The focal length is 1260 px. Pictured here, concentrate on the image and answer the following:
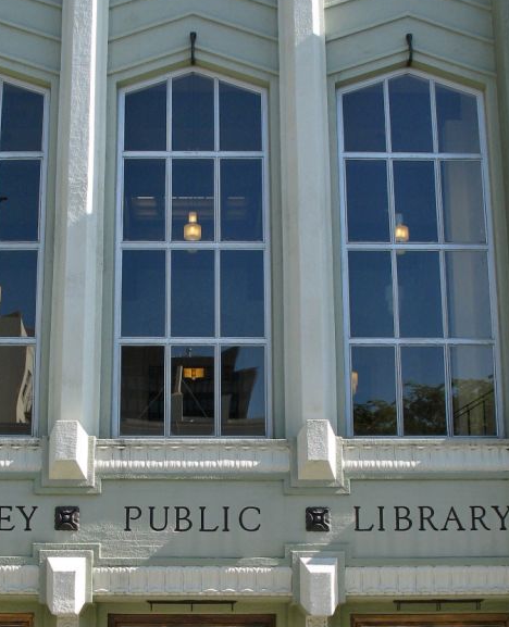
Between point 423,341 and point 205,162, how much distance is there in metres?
3.98

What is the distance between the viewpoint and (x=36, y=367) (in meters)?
17.0

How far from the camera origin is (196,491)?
16.3m

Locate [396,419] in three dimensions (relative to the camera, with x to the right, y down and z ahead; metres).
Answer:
(1.91, 1.44, 17.08)

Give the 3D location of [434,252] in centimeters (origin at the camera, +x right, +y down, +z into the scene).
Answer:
(250, -85, 1778)

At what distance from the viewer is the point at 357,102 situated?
18.3m

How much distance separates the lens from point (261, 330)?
17.3 m

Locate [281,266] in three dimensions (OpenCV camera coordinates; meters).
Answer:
(0.36, -0.64, 17.34)

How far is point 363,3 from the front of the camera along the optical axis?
1834 cm

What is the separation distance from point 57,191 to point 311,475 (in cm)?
516

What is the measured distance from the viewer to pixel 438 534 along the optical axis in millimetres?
16372

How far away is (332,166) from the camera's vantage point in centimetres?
1783

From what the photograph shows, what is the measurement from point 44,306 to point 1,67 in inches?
143

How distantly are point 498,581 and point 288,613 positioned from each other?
8.85 feet

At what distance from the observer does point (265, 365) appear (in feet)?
56.2

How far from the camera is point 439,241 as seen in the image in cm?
1782

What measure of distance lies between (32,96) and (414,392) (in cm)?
690

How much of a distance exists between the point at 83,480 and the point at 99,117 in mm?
5060
